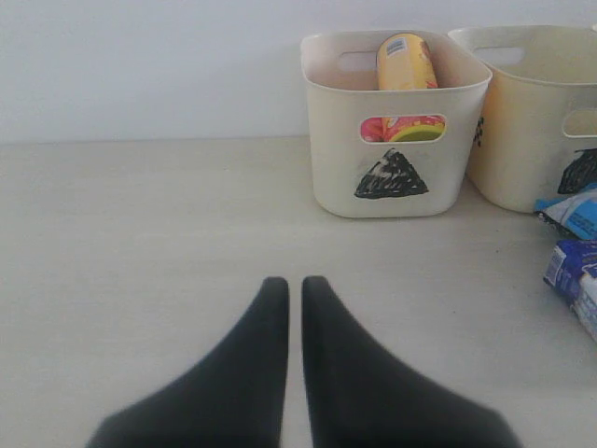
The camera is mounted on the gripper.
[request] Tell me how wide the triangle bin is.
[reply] approximately 15.9 cm
